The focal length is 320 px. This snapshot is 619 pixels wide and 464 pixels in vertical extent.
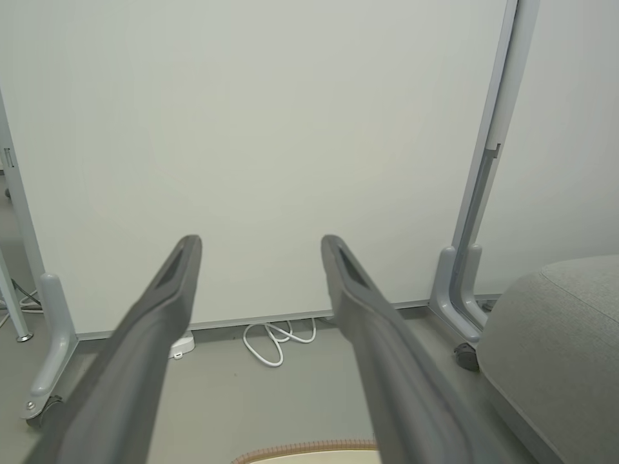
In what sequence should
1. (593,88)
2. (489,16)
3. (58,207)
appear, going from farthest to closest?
(593,88), (489,16), (58,207)

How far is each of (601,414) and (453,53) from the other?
0.656m

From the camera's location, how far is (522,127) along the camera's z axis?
2.557 feet

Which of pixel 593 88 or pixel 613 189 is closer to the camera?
pixel 593 88

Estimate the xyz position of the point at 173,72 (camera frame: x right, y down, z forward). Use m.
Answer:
(-0.245, -0.291, 0.533)

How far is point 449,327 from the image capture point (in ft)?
2.872

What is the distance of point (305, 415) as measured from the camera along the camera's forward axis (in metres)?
0.653

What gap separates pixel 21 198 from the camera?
21.20 inches

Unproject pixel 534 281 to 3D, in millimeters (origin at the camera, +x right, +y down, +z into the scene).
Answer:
(387, 86, 583)

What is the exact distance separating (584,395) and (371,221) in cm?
46.3

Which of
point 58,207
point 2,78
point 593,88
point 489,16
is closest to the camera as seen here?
point 2,78

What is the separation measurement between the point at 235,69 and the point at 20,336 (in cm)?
88.8

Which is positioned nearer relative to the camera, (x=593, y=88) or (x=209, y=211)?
(x=209, y=211)

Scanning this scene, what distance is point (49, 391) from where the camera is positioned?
0.558 metres

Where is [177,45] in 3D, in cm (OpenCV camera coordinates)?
(-23.2, -33.3, 51.8)

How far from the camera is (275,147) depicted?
25.16 inches

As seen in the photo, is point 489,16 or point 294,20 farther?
point 489,16

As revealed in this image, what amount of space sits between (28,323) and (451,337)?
1.194 metres

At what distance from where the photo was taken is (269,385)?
0.712 metres

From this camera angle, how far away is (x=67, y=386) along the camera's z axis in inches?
24.66

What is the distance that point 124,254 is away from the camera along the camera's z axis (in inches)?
25.19

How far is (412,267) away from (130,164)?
0.721m

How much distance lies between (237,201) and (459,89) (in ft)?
1.752
